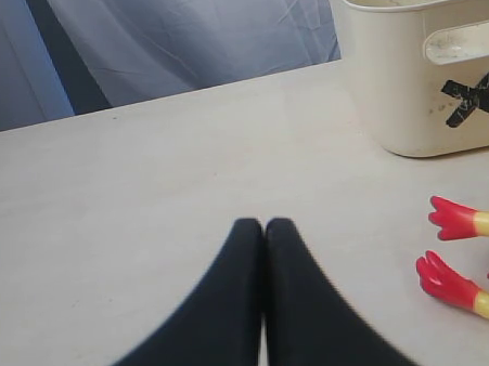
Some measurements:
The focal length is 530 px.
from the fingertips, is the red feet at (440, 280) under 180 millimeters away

no

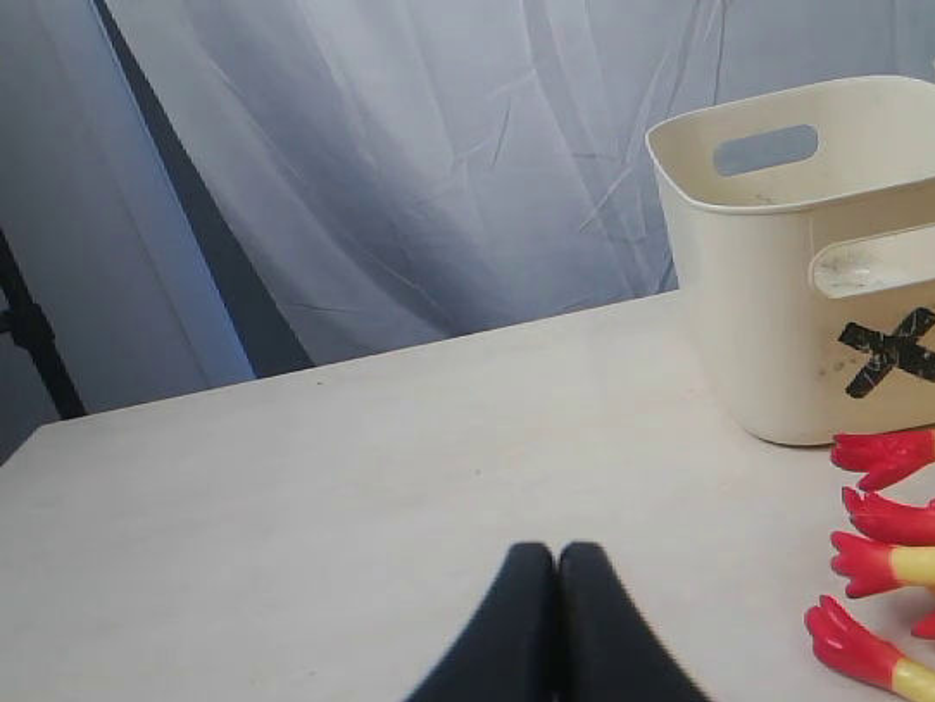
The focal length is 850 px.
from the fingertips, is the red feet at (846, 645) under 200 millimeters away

no

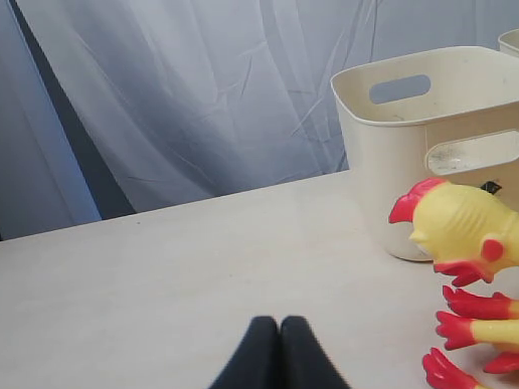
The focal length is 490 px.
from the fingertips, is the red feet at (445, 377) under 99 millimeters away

no

